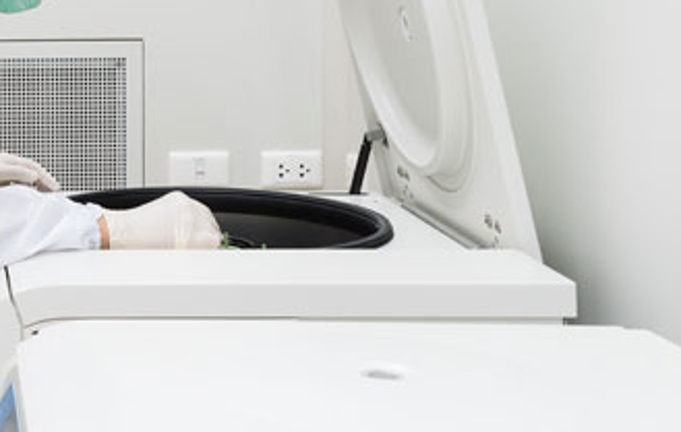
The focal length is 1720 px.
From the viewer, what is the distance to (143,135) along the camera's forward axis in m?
3.22

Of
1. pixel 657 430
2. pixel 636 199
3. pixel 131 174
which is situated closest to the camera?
pixel 657 430

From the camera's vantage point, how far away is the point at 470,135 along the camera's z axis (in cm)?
196

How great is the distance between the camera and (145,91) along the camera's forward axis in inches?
126

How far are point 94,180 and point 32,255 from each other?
136 cm

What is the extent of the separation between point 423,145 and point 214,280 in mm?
651

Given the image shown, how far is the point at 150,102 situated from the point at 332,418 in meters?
2.13

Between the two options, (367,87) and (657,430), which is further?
(367,87)

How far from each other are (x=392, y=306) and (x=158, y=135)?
5.42ft

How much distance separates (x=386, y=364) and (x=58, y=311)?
1.35 feet

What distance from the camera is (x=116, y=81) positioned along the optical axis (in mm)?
3183

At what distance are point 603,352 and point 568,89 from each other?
0.67 meters

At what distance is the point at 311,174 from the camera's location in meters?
3.29

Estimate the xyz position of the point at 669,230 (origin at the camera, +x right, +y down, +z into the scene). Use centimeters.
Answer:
(32, 1, 171)

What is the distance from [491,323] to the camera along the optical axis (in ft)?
5.43

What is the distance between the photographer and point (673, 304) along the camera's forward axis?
170cm

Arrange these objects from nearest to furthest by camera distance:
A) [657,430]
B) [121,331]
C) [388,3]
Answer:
[657,430] < [121,331] < [388,3]

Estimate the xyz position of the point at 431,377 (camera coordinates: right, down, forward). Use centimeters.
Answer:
(7, 12, 129)

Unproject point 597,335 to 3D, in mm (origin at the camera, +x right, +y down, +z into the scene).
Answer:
(216, 102, 1482)

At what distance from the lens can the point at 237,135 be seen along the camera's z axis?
10.7 feet

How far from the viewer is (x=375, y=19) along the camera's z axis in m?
2.30

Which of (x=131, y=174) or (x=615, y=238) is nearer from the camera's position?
(x=615, y=238)

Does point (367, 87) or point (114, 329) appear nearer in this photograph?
point (114, 329)
